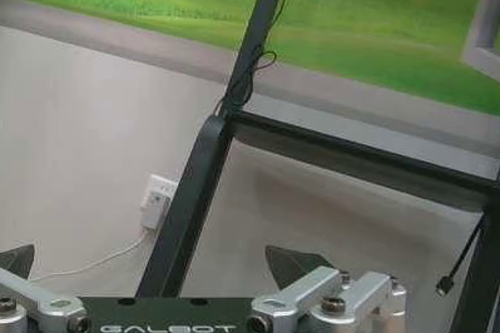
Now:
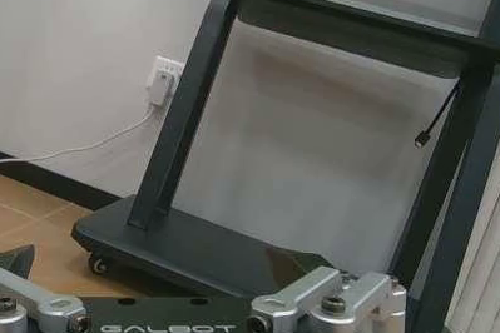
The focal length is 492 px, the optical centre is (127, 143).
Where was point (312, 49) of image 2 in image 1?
[317, 172]
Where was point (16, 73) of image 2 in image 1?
[7, 186]
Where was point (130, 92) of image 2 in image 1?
[123, 211]
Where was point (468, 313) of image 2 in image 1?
out of view
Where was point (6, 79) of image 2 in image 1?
out of view
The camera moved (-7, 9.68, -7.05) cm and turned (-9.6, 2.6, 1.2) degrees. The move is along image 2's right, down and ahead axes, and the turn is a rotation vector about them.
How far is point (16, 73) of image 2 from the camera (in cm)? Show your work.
In image 1: (7, 186)
Lens distortion: small
Without the rotation = (7, 186) rotated by (9.6, -2.6, -1.2) degrees = (-17, 106)
Shift in x = -17 − 16 = -33 px
Pixels from centre = -17 − 127 = -144 px
Depth = (focal length × move right − pixels from centre × move ahead) ÷ shift = (492 × (-7) − (-144) × (-7.05)) ÷ (-33) = (-3444 − 1015.2) ÷ (-33) = -4459.2 ÷ (-33) = 135.1 cm
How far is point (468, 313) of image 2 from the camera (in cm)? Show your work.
In image 1: out of view, so can't triangulate
Depth by eye ≈ 95.0 cm
